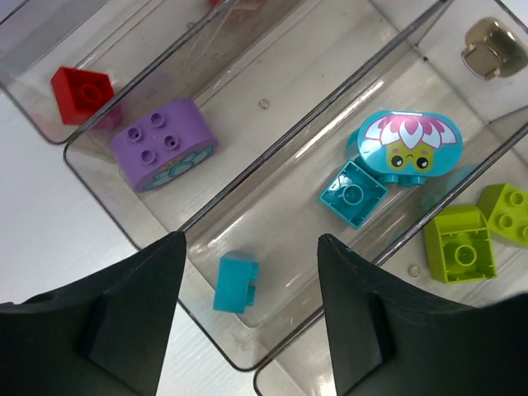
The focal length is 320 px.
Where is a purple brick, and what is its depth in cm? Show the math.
Location: (154, 150)
Endpoints: (122, 169), (205, 120)
Apparent size = √((205 - 122)² + (169 - 120)²) = 96 px
Actual size ≈ 5.9 cm
Distance from the camera = focal length · actual size / apparent size = 320 · 5.9 / 96 = 19.7 cm
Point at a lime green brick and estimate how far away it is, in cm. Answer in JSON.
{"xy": [459, 249], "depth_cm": 19.9}
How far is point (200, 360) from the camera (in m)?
0.22
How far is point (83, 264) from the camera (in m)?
0.23
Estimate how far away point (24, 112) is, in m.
0.17
